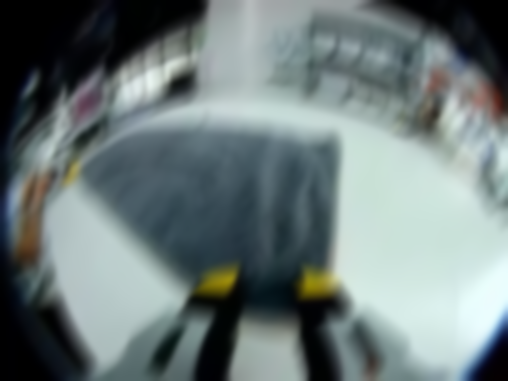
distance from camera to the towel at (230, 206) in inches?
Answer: 6.9 inches
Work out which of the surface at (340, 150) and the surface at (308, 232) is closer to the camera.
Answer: the surface at (308, 232)
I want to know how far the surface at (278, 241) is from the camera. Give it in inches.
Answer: 5.4 inches
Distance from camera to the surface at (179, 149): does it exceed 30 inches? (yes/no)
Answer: no
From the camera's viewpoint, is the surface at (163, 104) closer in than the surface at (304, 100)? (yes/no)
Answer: no
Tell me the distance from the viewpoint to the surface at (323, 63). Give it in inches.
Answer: 67.9 inches
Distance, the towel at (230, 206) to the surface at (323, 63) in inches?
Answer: 104.9 inches
